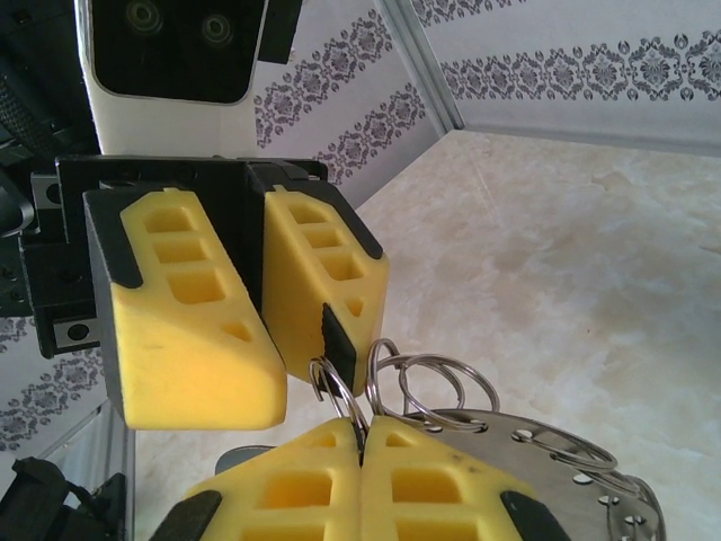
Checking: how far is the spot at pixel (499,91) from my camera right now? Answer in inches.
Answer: 27.0 in.
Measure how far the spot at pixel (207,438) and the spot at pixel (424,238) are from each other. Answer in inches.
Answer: 14.6 in.
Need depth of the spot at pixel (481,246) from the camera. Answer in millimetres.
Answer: 523 mm.
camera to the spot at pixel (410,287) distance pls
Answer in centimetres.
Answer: 53.7 cm.
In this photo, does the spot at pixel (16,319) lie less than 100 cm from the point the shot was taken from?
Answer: Yes.
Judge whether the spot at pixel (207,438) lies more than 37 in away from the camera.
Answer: No.
